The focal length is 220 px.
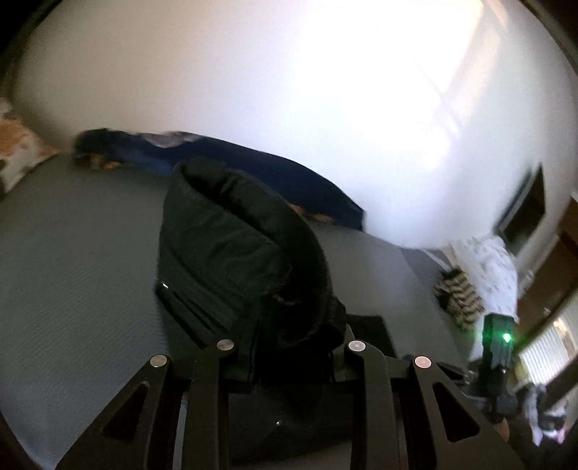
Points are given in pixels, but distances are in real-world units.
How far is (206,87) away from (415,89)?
1.776 ft

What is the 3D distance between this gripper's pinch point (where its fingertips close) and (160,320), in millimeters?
196

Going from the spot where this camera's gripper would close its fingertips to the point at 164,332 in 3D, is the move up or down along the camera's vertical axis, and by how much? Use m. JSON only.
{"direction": "down", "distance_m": 0.069}

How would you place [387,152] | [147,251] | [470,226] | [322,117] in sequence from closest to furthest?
1. [147,251]
2. [322,117]
3. [387,152]
4. [470,226]

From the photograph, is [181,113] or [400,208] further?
[400,208]

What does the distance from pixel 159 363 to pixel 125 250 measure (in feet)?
0.952

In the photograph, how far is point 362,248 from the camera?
61.3cm

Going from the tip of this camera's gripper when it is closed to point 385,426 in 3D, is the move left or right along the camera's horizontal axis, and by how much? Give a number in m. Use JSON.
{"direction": "right", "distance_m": 0.025}

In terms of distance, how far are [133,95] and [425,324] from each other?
920mm

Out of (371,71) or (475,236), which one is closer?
(371,71)

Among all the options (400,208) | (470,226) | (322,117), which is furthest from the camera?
(470,226)

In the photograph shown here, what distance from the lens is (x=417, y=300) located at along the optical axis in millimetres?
543

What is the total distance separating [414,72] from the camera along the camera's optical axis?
396mm

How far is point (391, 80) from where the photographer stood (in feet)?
1.372

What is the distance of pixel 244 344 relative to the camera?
0.263 ft

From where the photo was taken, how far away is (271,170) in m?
0.479

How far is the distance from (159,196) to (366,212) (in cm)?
60.5

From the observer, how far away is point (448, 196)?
2.353 ft

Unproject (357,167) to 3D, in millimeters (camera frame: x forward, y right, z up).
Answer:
(594, 188, 222)

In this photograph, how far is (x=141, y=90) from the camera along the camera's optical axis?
1.117 feet

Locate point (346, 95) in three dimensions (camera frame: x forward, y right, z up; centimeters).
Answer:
(44.8, 13.6, 36.6)

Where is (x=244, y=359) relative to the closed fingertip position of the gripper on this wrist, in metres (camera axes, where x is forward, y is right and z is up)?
(-0.058, -0.017, -0.007)

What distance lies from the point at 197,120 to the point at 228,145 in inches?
4.60

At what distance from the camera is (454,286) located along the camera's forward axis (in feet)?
2.306

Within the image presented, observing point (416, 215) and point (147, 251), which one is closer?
point (147, 251)

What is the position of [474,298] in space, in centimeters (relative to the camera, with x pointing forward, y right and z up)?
(70.6, 79.0, -23.0)
